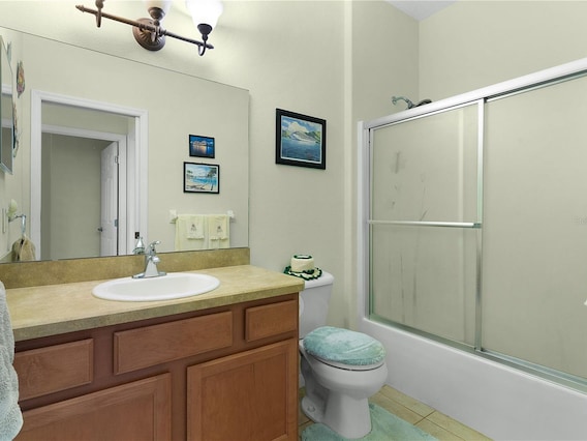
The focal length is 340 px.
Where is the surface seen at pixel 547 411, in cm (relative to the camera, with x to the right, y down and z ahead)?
(114, 86, 155)

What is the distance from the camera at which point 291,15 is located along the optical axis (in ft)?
6.92

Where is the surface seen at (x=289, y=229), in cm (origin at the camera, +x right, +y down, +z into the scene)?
(-3, 6, 213)

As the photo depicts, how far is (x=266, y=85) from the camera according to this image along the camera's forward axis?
2.00 metres

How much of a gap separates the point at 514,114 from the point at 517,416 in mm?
1480

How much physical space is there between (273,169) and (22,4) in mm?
1339

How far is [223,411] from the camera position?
125cm

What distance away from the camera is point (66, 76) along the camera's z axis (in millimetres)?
1384

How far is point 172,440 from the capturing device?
1.14 meters

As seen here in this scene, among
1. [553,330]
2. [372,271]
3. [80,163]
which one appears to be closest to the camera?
[80,163]

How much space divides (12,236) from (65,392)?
0.69 m

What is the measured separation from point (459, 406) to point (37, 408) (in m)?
1.93

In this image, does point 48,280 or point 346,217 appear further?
point 346,217

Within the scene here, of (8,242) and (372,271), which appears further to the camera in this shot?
(372,271)

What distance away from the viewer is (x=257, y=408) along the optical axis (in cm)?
134

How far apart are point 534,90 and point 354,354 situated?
5.01 feet

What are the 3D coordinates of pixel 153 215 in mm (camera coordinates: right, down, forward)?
(-687, -23, 1614)

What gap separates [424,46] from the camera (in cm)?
283

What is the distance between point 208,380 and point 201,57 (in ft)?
5.07

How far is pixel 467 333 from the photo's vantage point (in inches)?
75.9

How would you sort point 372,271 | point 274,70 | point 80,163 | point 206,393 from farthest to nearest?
point 372,271 > point 274,70 > point 80,163 > point 206,393

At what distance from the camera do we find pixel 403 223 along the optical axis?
221 cm

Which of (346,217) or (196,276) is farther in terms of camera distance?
(346,217)
